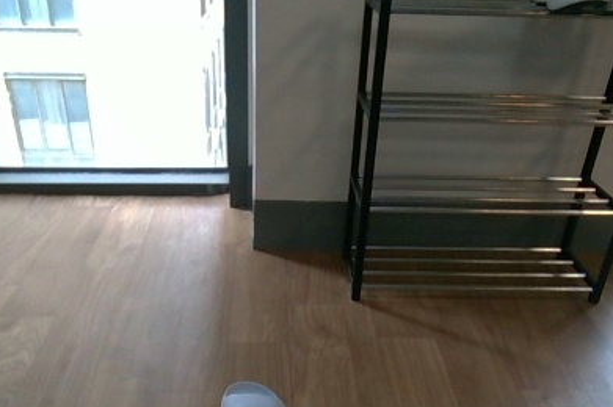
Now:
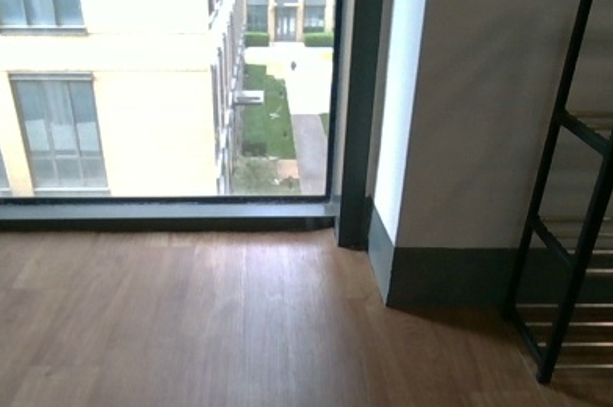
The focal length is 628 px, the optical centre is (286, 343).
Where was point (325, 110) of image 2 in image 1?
hidden
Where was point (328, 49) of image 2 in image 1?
hidden
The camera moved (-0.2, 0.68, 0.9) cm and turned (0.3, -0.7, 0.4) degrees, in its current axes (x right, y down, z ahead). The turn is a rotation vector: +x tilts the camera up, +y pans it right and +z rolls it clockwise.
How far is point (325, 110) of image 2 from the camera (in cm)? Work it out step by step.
In image 1: hidden, so can't triangulate
Estimated depth ≈ 144.5 cm
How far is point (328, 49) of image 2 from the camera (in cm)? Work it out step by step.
In image 1: hidden, so can't triangulate
Estimated depth ≈ 137.6 cm
